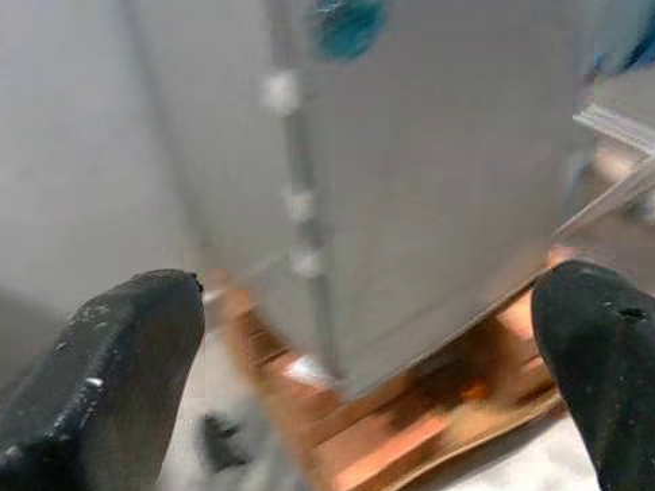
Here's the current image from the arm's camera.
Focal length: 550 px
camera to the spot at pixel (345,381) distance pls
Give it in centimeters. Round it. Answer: 74 cm
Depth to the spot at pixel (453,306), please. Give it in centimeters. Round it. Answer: 81 cm
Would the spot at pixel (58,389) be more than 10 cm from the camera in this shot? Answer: no
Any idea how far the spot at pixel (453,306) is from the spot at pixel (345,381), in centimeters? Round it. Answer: 20 cm
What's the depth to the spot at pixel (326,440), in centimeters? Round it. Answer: 87 cm
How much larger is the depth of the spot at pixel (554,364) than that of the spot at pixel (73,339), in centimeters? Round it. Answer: 2 cm
